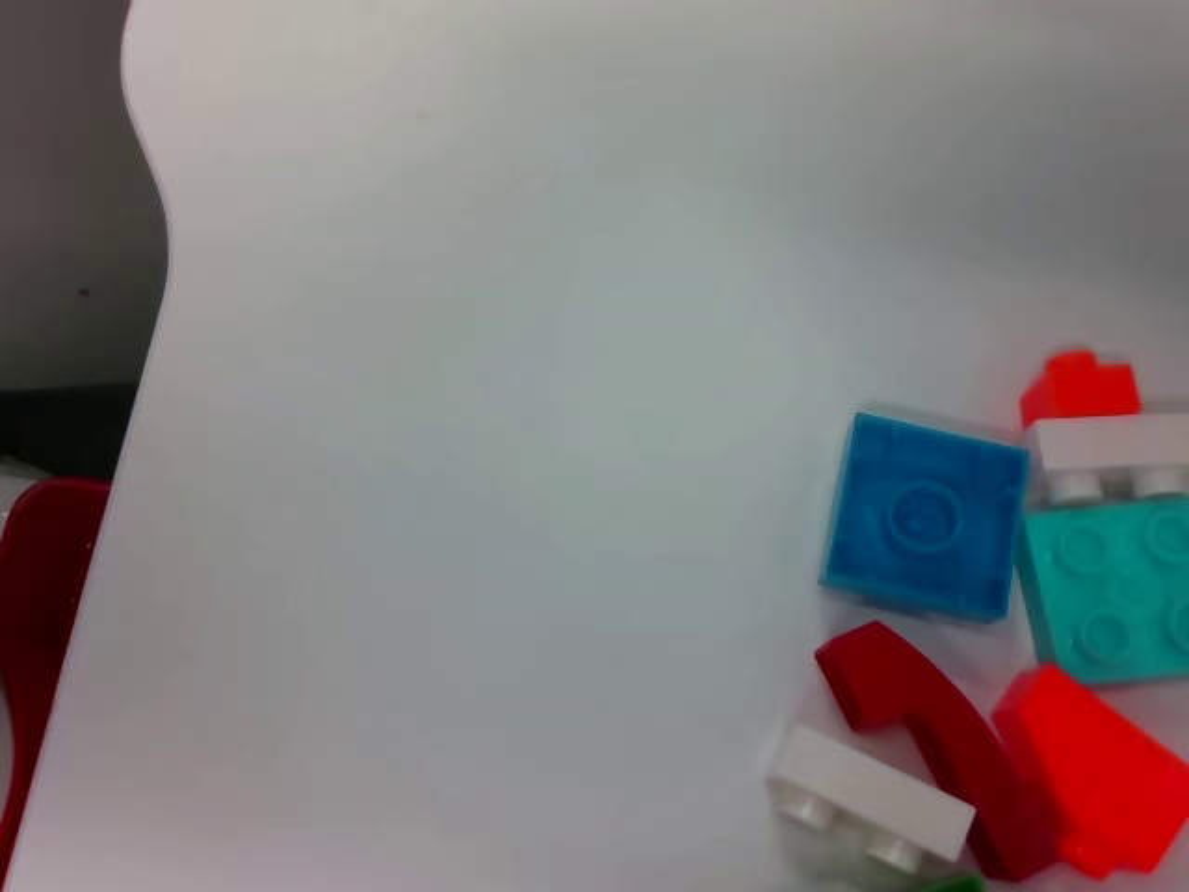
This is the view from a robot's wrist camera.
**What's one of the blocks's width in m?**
0.032 m

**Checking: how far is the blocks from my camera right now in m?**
0.204 m

